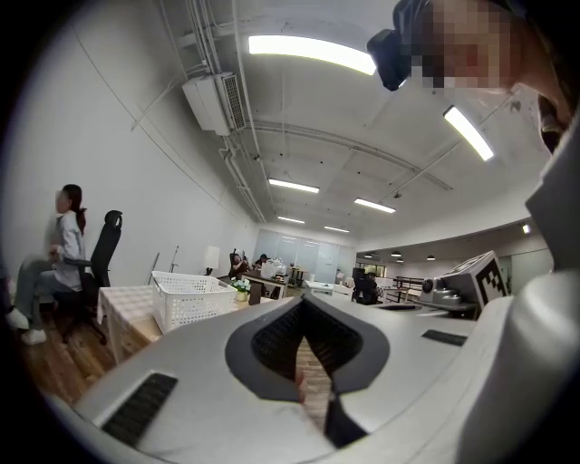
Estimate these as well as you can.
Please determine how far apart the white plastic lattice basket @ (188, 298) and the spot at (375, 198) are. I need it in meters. 4.751 meters
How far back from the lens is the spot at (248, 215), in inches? 203.8 inches
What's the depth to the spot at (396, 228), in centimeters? 406.1 centimeters
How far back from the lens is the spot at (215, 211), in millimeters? 2943 millimeters
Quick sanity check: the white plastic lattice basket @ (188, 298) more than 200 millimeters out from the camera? yep
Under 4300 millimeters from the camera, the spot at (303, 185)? yep
